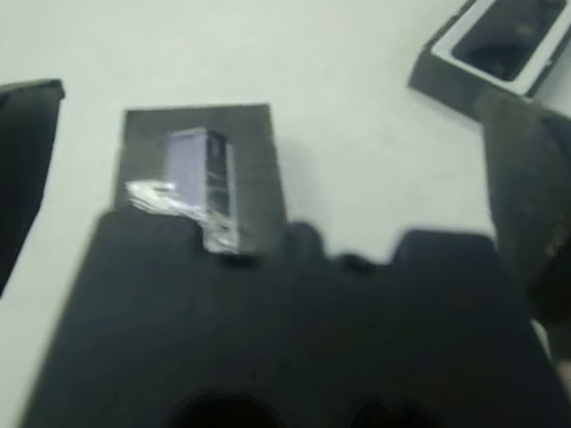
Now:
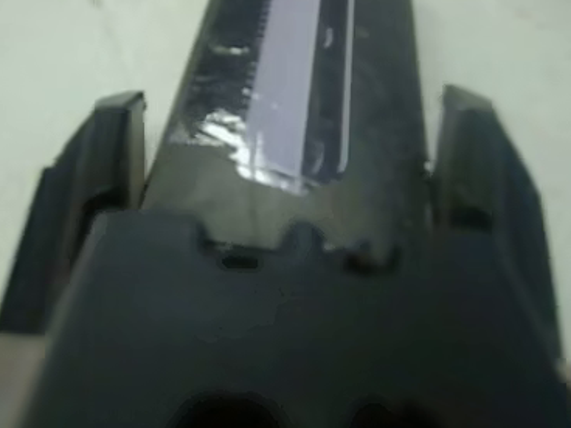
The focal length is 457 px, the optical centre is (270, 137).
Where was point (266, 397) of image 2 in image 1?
on the gripper
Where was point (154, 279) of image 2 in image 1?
on the gripper
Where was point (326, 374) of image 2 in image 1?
on the gripper
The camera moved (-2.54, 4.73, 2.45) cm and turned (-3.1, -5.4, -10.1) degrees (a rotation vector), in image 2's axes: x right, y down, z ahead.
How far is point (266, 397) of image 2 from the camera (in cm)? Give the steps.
Match in image 1: it moves with the camera, so can't triangulate
Depth by eye ~ 4.2 cm
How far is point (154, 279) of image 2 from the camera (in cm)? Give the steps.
Match in image 1: it moves with the camera, so can't triangulate
Depth by eye ~ 5.1 cm
